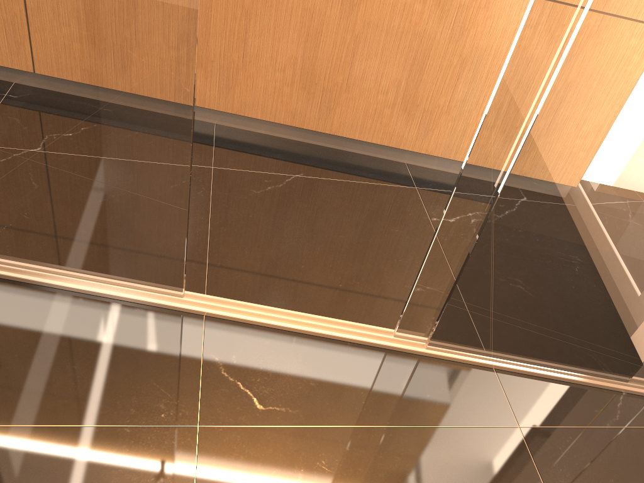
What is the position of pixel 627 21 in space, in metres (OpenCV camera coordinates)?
(0.67, -0.48, 1.23)

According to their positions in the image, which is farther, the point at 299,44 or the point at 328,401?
the point at 299,44

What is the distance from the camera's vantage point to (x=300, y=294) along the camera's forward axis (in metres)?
2.05

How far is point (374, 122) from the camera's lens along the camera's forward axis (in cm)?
277

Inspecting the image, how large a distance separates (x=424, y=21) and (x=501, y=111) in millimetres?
1224

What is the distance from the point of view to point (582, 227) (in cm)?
157

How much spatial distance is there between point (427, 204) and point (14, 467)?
1.96 metres

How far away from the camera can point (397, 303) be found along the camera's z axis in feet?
6.93

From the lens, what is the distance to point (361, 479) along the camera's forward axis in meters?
1.54

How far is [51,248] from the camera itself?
1.80m

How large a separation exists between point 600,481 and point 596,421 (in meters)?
0.23

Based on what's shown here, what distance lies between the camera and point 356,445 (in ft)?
5.30

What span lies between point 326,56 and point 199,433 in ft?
5.79

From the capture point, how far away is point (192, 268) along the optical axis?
2.04 m

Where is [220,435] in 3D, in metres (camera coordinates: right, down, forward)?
(-0.28, 0.54, 1.56)

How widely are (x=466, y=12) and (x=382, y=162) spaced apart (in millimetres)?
823

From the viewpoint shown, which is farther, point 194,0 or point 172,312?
point 172,312

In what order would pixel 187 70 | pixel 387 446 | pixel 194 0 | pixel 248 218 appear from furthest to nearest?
pixel 248 218 → pixel 387 446 → pixel 187 70 → pixel 194 0

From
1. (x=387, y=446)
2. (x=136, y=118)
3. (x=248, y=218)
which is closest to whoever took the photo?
(x=136, y=118)

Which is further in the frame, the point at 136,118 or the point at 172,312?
the point at 172,312

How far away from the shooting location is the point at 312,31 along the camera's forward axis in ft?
8.23

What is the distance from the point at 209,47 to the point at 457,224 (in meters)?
1.57

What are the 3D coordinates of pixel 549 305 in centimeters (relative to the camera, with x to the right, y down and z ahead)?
(72, 20, 177)
